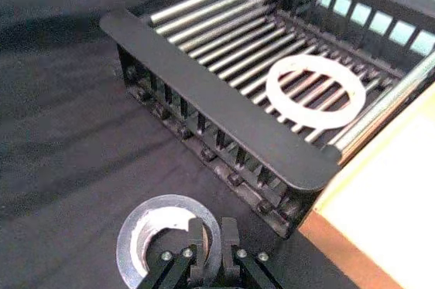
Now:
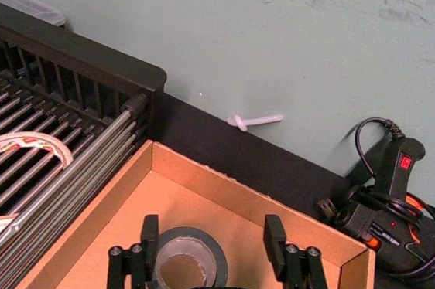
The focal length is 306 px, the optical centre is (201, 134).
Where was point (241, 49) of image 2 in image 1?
out of view
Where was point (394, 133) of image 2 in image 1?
out of view
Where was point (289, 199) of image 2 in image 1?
out of view
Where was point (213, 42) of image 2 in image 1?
out of view
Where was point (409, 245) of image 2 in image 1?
out of view
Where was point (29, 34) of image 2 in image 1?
out of view
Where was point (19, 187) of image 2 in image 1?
[312, 97]
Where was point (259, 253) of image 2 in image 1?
out of view
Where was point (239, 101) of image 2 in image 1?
out of view
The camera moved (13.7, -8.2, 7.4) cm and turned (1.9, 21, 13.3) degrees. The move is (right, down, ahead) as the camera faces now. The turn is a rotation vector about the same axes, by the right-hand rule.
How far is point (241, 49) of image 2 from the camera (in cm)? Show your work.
Same point in image 1: out of view, so can't triangulate
Depth by eye ≈ 30.6 cm
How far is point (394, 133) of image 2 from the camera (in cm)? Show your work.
Same point in image 1: out of view, so can't triangulate
Depth by eye ≈ 27.2 cm
